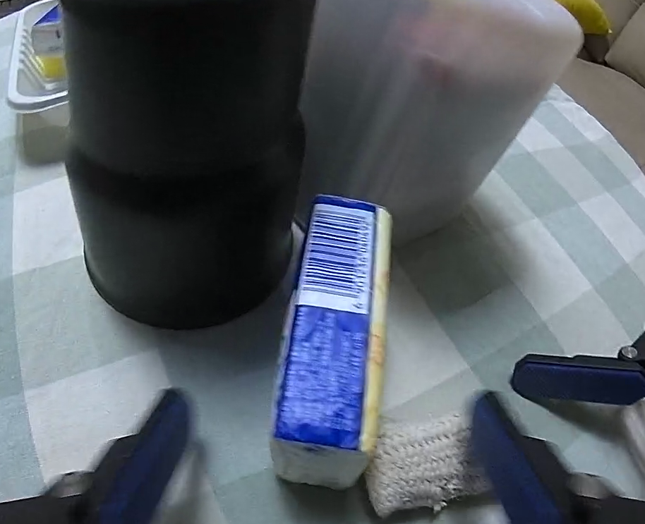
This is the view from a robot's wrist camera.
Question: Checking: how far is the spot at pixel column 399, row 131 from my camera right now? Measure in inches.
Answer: 5.4 inches

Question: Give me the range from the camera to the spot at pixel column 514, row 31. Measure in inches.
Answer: 4.3 inches

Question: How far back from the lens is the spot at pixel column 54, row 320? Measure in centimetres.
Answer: 14.1 centimetres

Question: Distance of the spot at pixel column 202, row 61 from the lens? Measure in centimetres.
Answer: 8.4 centimetres

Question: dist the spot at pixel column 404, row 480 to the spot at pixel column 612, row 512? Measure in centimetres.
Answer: 6.4 centimetres

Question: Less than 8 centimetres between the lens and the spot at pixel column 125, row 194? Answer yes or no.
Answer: no

